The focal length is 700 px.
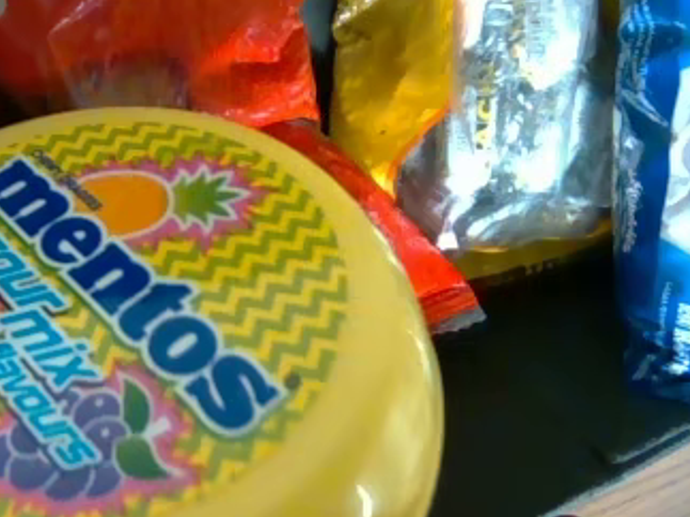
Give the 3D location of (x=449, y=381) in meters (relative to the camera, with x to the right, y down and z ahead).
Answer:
(0.023, 0.028, 0.160)

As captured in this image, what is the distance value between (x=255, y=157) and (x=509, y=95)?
66mm

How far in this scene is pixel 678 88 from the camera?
120 mm

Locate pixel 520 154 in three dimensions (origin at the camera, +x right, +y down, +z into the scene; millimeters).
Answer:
(33, -20, 144)

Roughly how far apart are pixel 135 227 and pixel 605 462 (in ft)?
0.35

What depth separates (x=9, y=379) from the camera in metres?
0.06

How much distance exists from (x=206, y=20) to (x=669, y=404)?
0.376 feet

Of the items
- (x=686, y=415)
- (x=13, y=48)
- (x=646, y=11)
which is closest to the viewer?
(x=13, y=48)

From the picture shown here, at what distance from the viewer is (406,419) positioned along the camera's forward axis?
0.214 feet

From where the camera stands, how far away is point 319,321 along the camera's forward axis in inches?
2.60

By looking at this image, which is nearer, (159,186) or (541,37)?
(159,186)

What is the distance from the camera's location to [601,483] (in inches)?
5.35

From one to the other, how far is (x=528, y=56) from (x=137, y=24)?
0.07 meters

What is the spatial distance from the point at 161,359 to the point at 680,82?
9.7cm

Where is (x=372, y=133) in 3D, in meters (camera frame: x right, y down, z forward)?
(0.005, -0.024, 0.140)

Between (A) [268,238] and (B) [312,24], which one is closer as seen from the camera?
(A) [268,238]

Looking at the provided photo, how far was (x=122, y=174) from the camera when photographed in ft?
0.25

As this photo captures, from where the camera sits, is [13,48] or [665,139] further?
[665,139]

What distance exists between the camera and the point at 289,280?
0.224 feet

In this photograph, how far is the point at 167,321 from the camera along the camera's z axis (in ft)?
0.21

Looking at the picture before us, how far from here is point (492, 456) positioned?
0.14 m

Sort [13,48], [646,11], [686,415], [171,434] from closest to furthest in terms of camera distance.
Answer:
1. [171,434]
2. [13,48]
3. [646,11]
4. [686,415]
